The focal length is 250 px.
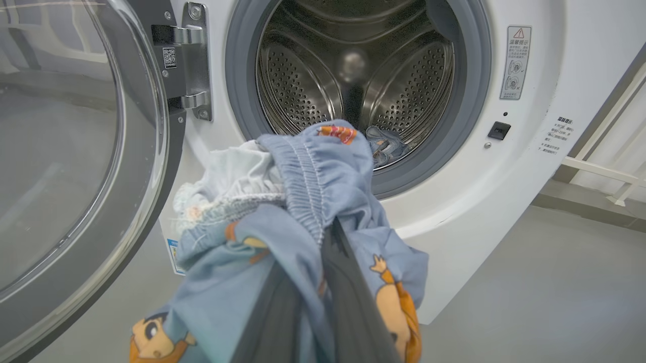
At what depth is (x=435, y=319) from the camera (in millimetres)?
575

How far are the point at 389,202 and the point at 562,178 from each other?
5.102 ft

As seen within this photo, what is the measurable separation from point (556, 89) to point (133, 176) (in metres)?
0.443

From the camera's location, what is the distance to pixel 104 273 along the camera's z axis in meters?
0.169

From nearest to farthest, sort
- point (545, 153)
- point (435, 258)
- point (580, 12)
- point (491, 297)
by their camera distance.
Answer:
point (580, 12) < point (545, 153) < point (435, 258) < point (491, 297)

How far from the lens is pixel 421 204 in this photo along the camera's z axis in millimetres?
394

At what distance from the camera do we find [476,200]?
36.3cm

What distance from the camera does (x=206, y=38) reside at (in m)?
0.290

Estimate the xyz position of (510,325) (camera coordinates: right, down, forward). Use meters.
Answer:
(0.466, 0.374, 0.595)

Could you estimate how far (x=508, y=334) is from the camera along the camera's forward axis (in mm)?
574

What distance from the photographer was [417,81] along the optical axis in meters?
0.664

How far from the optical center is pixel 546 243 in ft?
3.007

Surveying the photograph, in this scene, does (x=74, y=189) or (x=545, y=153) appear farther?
(x=545, y=153)

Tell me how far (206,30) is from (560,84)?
41.4cm

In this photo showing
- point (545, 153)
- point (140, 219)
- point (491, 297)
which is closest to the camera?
point (140, 219)

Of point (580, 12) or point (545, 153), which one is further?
point (545, 153)

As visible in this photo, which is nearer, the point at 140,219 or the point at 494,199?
the point at 140,219

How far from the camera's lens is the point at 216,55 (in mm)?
303

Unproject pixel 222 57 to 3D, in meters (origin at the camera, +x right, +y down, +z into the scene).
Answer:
(-0.125, -0.147, 0.304)

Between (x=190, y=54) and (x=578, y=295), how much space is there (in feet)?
3.792

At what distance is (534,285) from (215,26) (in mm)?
1015

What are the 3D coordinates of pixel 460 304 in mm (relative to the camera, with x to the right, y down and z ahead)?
(347, 329, 620)

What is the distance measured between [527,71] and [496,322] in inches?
24.09
